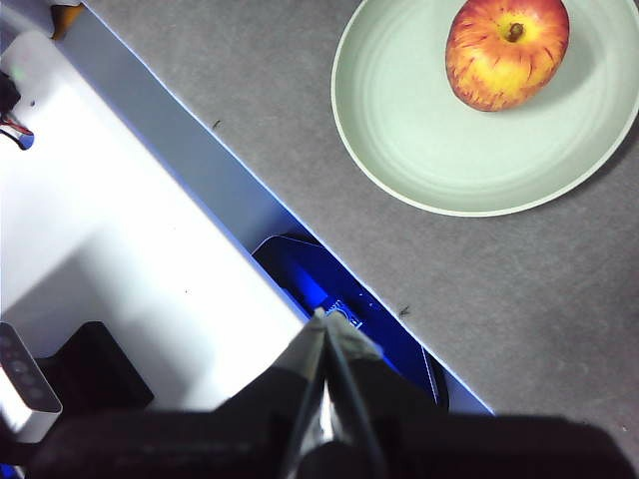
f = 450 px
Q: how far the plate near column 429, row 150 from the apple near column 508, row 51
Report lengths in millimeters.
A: 86 mm.
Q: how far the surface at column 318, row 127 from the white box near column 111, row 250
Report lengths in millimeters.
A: 207 mm.
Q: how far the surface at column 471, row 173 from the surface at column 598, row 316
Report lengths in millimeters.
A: 121 mm.
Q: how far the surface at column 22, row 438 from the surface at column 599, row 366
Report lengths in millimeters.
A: 355 mm.
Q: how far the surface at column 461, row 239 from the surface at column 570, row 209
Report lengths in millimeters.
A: 70 mm.
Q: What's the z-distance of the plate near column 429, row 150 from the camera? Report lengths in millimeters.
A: 323 mm.
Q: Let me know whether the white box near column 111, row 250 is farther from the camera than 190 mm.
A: Yes.
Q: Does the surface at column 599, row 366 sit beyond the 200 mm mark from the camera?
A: Yes.
